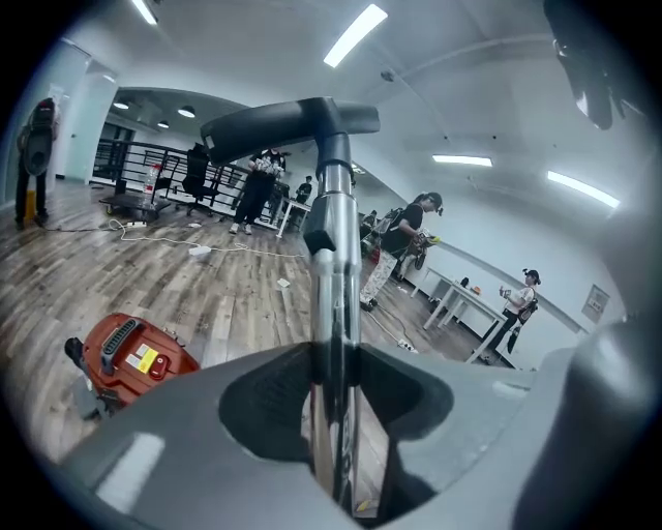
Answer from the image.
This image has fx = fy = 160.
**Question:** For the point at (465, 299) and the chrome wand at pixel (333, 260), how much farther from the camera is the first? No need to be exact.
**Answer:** 1.4 meters

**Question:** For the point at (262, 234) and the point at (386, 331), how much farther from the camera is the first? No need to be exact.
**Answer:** 1.1 meters

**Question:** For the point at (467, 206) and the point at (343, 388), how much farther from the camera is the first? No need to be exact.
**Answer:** 2.7 meters

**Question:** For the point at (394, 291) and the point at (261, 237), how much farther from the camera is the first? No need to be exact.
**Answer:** 0.4 meters

